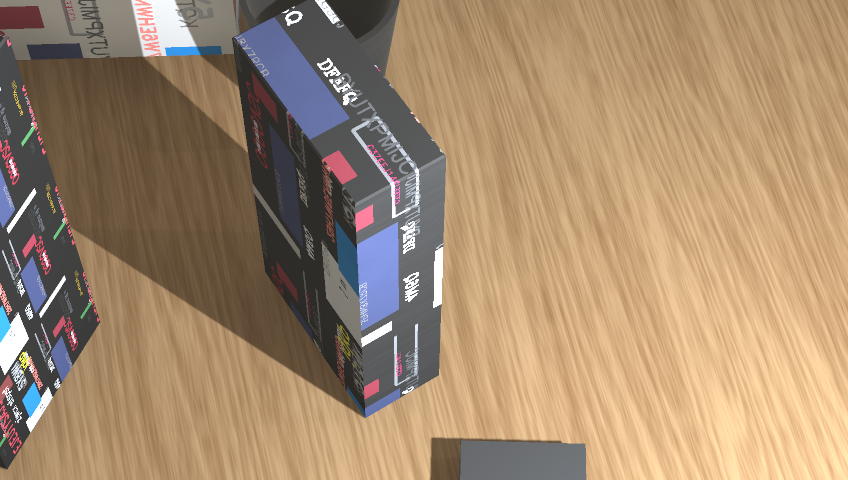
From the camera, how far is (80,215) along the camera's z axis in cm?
85.1

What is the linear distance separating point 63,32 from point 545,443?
11.95 inches

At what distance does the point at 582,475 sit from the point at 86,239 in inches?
9.94

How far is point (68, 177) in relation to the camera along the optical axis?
0.861 metres

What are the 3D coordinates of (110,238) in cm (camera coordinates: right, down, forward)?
(-14.3, -0.1, 84.5)

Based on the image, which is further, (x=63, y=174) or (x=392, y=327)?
(x=63, y=174)

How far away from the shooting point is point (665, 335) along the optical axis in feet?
2.701

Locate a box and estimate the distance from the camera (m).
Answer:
(345,201), 0.651 m

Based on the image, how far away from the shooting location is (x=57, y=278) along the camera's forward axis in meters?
0.758

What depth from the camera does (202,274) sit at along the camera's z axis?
32.94 inches

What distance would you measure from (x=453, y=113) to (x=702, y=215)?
127mm

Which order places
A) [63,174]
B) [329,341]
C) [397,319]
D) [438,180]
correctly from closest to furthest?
[438,180] → [397,319] → [329,341] → [63,174]

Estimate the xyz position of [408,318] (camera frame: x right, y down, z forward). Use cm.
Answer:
(-0.6, 3.2, 74.5)

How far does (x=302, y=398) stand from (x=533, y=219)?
0.451 feet

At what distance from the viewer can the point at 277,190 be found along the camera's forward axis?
73.5 cm

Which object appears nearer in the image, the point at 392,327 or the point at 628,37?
the point at 392,327

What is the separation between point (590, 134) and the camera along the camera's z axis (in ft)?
2.870

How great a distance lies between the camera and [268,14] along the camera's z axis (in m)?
0.846
